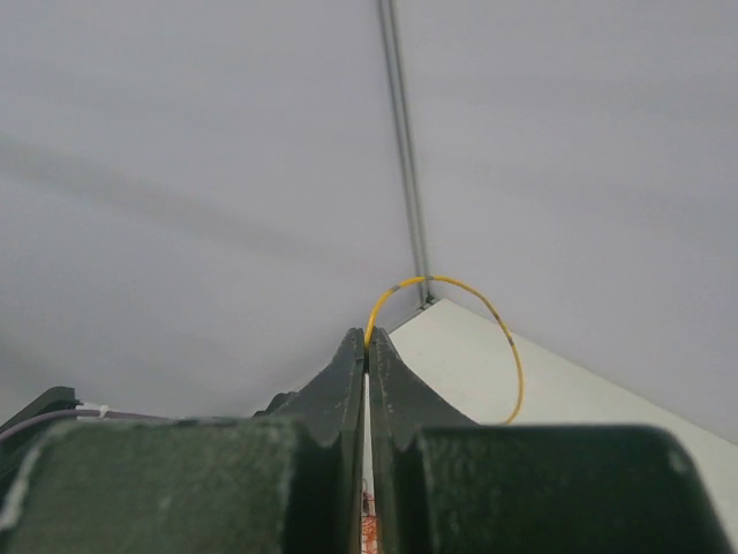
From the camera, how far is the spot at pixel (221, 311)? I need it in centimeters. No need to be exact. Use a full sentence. The spot at pixel (221, 311) lies at roughly 90 centimeters from the camera.
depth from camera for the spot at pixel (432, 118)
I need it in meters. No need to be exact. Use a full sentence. From the viewpoint of this photo, the spot at pixel (432, 118) is 0.93 meters away.
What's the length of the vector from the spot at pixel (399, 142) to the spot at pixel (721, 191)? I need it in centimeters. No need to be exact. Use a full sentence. The spot at pixel (721, 191) lies at a distance from the spot at pixel (399, 142) of about 62 centimeters.
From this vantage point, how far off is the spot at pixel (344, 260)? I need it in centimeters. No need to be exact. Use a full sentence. Measured from the camera, the spot at pixel (344, 260) is 105 centimeters away.
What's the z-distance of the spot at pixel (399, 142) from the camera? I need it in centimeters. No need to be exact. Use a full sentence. The camera sees the spot at pixel (399, 142) at a depth of 102 centimeters.
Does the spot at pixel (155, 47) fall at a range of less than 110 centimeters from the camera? yes
